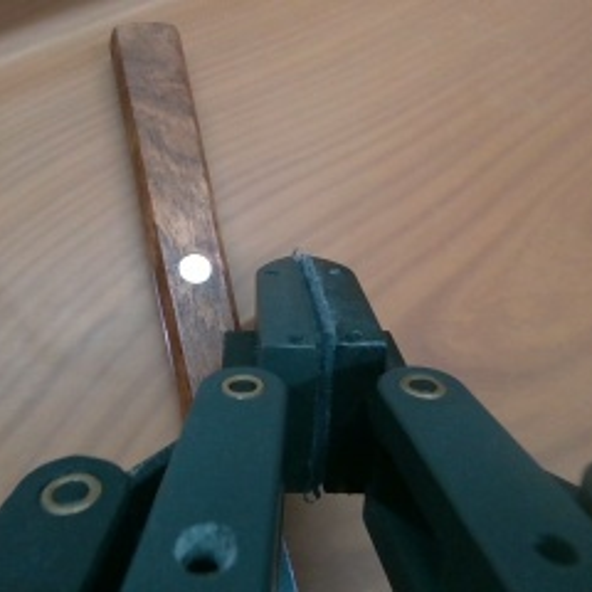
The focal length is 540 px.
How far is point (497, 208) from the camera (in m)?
0.136
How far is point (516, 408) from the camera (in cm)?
11.9
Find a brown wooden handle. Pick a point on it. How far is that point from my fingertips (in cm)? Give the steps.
Where the fingertips would meet: pixel (292, 305), depth ≈ 11.2 cm
Brown wooden handle: pixel (196, 292), depth ≈ 9.3 cm
Ahead = object depth - fingertip depth = 9.3 - 11.2 = -1.9 cm
Right of the fingertips ≈ -1.8 cm
Down from the fingertips ≈ -0.3 cm
Distance = √(ahead² + right² + down²) = √((-1.9)² + (-1.8)² + (-0.3)²) = 2.6 cm
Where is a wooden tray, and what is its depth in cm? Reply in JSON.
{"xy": [506, 154], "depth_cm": 14.2}
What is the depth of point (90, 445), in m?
0.100
